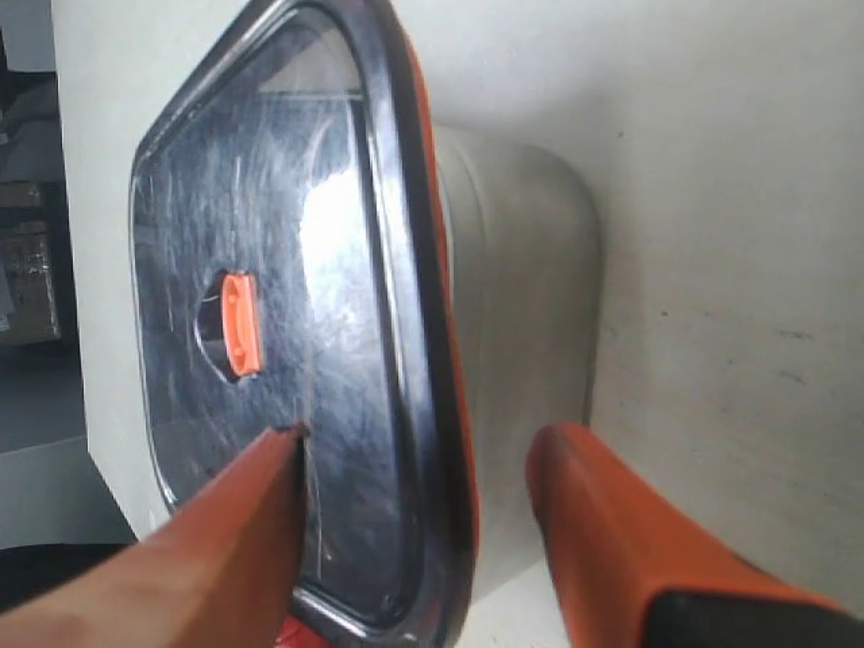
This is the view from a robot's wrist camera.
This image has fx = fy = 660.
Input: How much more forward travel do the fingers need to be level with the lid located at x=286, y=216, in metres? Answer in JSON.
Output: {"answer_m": 0.050}
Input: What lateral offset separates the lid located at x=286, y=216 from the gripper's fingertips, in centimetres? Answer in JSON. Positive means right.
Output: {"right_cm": -3.2}
